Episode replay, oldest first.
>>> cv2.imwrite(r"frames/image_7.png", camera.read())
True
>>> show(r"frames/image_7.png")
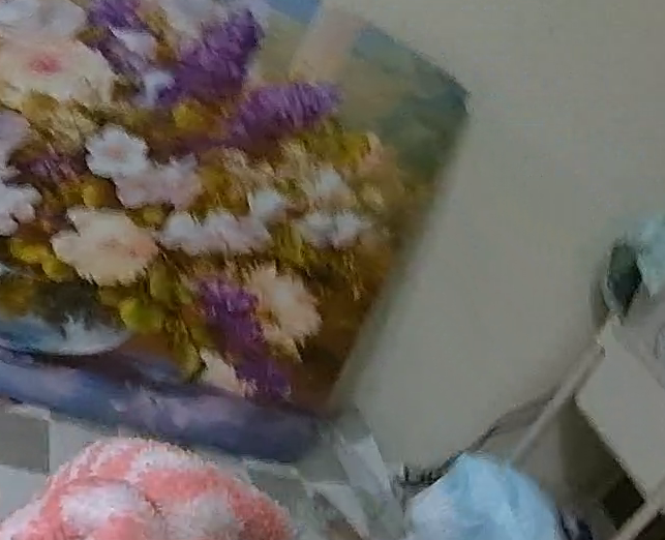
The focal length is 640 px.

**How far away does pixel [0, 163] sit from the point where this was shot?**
414 mm

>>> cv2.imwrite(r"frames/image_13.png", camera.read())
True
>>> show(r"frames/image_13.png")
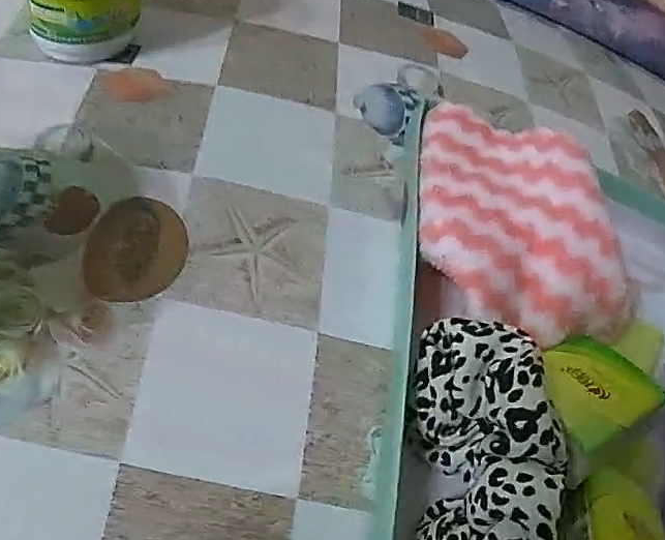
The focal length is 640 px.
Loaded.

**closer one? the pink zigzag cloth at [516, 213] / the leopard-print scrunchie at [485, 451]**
The leopard-print scrunchie

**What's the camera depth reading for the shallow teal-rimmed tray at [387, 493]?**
193 mm

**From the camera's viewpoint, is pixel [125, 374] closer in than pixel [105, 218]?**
Yes

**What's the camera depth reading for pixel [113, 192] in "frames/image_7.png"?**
457 mm

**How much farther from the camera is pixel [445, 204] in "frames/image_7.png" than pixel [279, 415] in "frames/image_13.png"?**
416 mm

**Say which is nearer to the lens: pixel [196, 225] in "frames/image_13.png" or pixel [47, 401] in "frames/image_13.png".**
Pixel [47, 401] in "frames/image_13.png"

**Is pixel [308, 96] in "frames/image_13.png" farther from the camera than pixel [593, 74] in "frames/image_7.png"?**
No

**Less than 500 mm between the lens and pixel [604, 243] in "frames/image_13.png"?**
Yes

